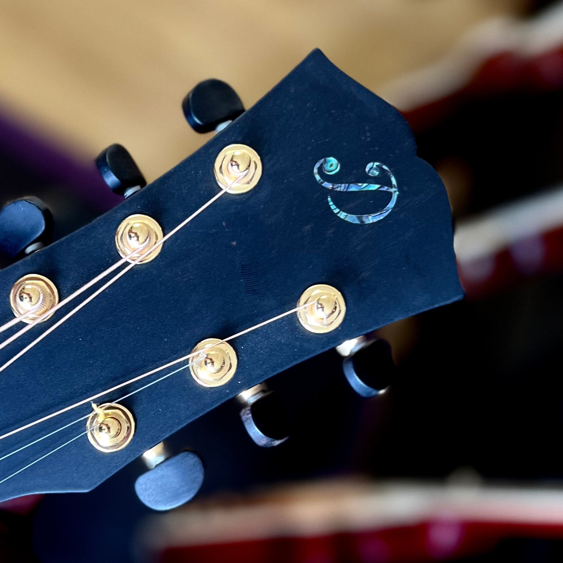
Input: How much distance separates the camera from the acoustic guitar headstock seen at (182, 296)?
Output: 31.9 cm
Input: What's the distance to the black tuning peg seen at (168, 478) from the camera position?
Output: 31.8 cm
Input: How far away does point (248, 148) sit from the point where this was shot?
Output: 31.2 cm
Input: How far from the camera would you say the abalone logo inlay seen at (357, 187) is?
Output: 30.9 cm
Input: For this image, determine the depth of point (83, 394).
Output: 32.2 cm
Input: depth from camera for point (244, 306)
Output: 31.8 cm
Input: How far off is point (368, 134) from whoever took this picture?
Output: 30.7 cm
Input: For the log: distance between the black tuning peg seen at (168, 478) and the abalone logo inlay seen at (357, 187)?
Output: 9.8 cm
